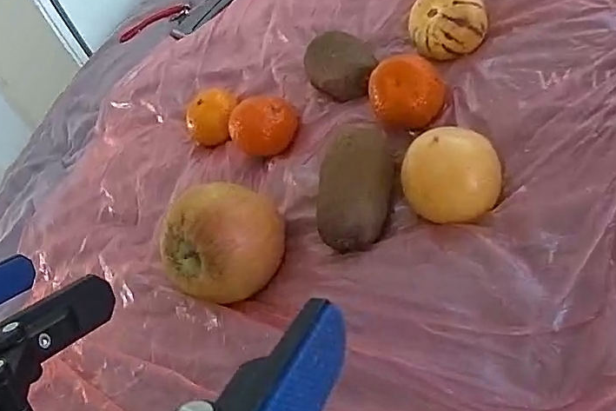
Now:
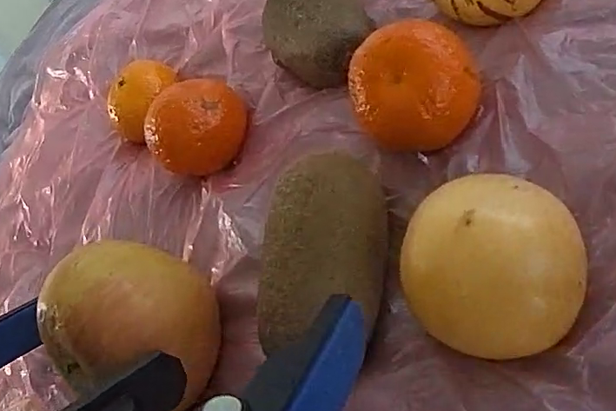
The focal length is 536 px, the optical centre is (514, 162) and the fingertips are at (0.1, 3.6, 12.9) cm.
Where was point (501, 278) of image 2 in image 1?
[455, 172]
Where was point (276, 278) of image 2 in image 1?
[330, 196]
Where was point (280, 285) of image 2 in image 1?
[332, 200]
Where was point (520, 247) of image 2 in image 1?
[466, 157]
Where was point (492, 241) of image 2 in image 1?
[450, 153]
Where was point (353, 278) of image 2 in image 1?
[374, 188]
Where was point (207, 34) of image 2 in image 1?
[259, 72]
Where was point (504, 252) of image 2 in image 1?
[457, 159]
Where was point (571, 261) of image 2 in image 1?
[493, 165]
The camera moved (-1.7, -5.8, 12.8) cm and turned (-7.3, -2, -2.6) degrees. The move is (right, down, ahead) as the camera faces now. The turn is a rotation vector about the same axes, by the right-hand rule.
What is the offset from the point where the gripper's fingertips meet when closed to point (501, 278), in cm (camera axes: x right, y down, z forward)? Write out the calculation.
Same point in image 1: (455, 172)
Lens distortion: small
Corrected for the turn = (455, 172) rotated by (7.3, 2, 2.6) degrees = (475, 101)
Parallax in y = 101 - 278 = -177 px
Pixels from centre = 101 - 162 = -61 px
Depth = (focal length × move down - pixels from centre × move ahead) / parallax = (536 × (-5.8) - (-61) × 12.8) / (-177) = (-3108.8 - (-780.8)) / (-177) = -2328 / (-177) = 13.2 cm
Right of the camera = (x - centre x) × depth / focal length = (501 - 514) × 13.2 / 536 = -0.3 cm
Down from the camera = (y - centre y) × depth / focal length = (278 - 162) × 13.2 / 536 = 2.9 cm
Offset = (right, down, depth) - fingertips = (-0.3, 2.9, 13.2) - (0.1, 3.6, 12.9) = (-0.4, -0.7, 0.3) cm
Between the fingers? yes
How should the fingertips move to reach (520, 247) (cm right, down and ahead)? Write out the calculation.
Same point in image 1: (466, 157)
Lens distortion: small
Corrected for the turn = (466, 157) rotated by (7.3, 2, 2.6) degrees = (486, 87)
Parallax in y = 87 - 247 = -160 px
Pixels from centre = 87 - 162 = -75 px
Depth = (focal length × move down - pixels from centre × move ahead) / parallax = (536 × (-5.8) - (-75) × 12.8) / (-160) = (-3108.8 - (-960)) / (-160) = -2148.8 / (-160) = 13.4 cm
Right of the camera = (x - centre x) × depth / focal length = (520 - 514) × 13.4 / 536 = 0.2 cm
Down from the camera = (y - centre y) × depth / focal length = (247 - 162) × 13.4 / 536 = 2.1 cm
Offset = (right, down, depth) - fingertips = (0.2, 2.1, 13.4) - (0.1, 3.6, 12.9) = (0.1, -1.5, 0.5) cm
Between the fingers? maybe
